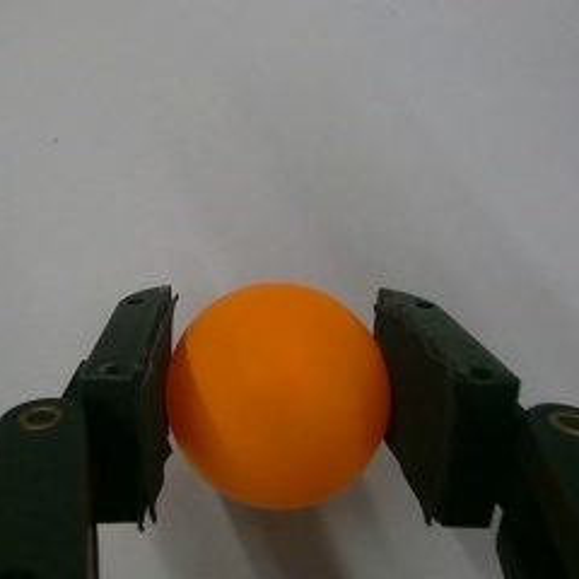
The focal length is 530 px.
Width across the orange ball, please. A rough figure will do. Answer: ~4 cm
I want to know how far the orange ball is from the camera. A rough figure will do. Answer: ~8 cm
